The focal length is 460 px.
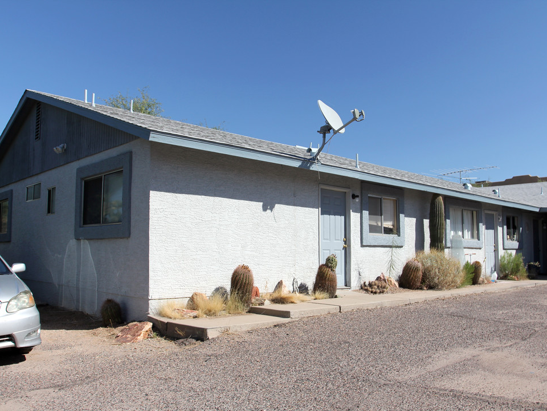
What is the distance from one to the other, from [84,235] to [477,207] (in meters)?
12.9

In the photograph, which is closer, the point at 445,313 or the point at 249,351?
the point at 249,351

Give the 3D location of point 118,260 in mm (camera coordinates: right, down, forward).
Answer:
(-2764, 969, 8328)

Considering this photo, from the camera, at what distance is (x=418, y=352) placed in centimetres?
564

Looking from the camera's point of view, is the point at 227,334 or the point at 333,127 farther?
the point at 333,127

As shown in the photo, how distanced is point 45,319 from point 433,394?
753cm

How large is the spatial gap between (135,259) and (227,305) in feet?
5.67

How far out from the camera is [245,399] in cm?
411

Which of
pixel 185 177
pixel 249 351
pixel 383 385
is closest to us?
pixel 383 385

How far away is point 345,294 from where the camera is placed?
10.6 m

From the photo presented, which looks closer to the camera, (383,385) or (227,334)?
(383,385)

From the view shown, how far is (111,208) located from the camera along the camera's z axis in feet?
28.6

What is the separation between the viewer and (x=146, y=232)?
7.59 metres

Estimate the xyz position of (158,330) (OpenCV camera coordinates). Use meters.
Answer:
(-1.74, 1.89, 7.07)

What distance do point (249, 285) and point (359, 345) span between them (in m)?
2.76

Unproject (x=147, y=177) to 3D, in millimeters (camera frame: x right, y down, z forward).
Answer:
(-2081, -465, 7705)

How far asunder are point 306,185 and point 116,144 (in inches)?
161

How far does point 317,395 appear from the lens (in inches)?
165

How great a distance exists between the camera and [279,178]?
976cm

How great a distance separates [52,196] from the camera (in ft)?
36.1

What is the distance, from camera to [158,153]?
25.6 feet

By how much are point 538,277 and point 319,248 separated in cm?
1185

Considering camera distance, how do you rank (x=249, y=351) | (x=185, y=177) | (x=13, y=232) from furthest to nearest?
(x=13, y=232), (x=185, y=177), (x=249, y=351)
